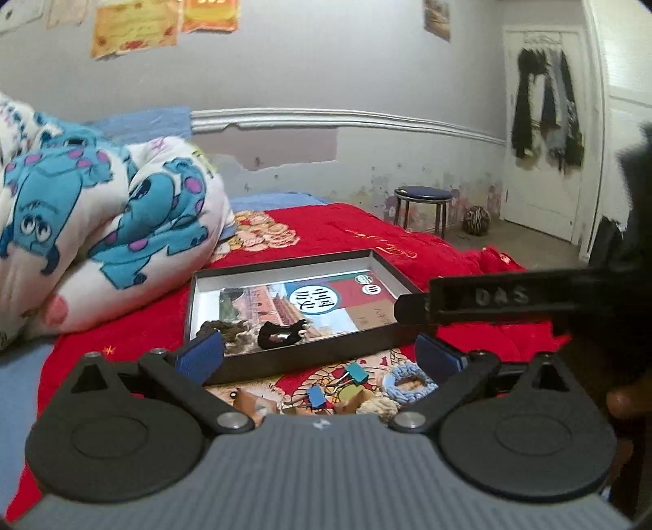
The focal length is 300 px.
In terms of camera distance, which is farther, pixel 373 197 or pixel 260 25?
pixel 373 197

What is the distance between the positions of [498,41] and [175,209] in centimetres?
311.7

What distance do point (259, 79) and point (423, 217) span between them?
136.4 centimetres

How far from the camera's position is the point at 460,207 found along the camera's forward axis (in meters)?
2.227

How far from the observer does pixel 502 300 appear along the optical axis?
111 millimetres

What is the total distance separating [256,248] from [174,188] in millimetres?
228

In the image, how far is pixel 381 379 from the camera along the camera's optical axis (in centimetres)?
31.3

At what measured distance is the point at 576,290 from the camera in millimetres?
84

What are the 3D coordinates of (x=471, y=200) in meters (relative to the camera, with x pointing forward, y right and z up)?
(2.297, 1.248, 0.488)

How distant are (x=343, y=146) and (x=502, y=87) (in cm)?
200.1

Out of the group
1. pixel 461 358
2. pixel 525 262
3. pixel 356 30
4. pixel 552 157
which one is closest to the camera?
pixel 461 358

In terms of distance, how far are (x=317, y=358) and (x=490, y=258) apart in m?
0.407

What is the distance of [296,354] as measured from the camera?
316mm

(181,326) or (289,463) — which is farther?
(181,326)

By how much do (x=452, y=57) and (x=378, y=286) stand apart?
6.930 feet

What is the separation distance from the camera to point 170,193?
1.494 ft

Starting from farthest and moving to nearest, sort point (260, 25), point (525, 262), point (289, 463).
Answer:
point (525, 262) > point (260, 25) > point (289, 463)

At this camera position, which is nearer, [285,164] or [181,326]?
[181,326]

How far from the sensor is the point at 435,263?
1.794ft

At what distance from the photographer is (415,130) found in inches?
67.41

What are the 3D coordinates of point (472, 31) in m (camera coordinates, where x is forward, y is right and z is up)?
(1.722, 1.219, 1.849)

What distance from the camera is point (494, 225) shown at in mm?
2477

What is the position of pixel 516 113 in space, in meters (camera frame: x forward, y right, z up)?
(2.146, 1.795, 1.340)
